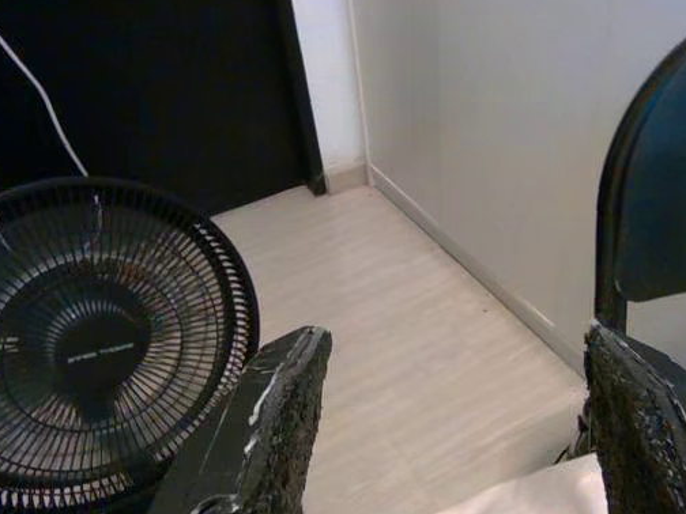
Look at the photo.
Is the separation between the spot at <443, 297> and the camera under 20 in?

No.

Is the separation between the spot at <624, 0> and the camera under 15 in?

No.

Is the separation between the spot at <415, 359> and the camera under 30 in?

No.

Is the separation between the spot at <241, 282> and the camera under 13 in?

No.

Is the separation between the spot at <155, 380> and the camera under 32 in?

Yes.

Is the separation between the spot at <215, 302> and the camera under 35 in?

Yes.

